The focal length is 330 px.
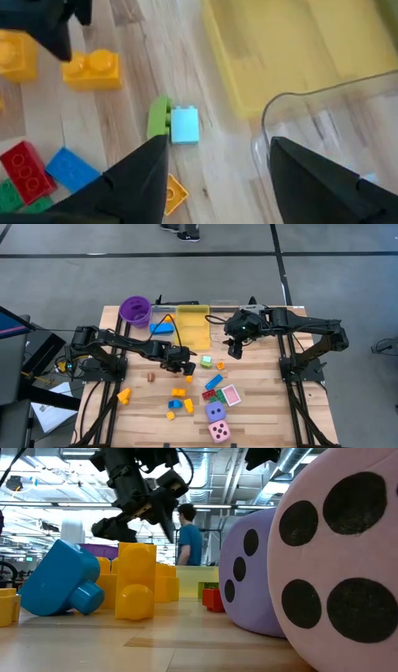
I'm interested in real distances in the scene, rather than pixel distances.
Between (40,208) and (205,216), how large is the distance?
0.181 meters

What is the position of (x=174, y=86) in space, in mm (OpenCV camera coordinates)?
(-31, -32, 412)

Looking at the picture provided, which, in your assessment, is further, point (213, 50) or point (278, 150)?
point (213, 50)

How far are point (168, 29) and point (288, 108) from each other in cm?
18.4

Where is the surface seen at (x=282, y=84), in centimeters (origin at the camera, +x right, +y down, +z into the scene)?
(10.5, -3.5, 42.1)

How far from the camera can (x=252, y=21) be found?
0.439m

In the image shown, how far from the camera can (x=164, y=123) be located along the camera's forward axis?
14.53 inches

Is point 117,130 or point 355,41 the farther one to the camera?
point 355,41

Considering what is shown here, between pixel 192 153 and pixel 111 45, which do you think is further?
pixel 111 45

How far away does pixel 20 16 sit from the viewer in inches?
8.50

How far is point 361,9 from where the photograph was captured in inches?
17.70

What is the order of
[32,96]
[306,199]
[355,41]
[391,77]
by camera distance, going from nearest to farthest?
[306,199] → [391,77] → [32,96] → [355,41]

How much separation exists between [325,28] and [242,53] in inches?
4.75

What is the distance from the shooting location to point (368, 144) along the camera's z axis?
406 mm

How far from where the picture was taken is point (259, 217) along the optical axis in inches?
14.93

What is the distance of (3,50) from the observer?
0.356m

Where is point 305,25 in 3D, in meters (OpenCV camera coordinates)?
(0.144, -0.117, 0.442)

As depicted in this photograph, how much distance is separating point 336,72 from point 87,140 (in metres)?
0.324

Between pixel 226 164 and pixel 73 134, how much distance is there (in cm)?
18.6

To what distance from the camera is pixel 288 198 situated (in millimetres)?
91

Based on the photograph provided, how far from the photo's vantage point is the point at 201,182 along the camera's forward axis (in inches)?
15.17

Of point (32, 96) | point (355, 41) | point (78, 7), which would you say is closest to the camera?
point (78, 7)

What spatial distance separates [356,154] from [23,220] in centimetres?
42.4
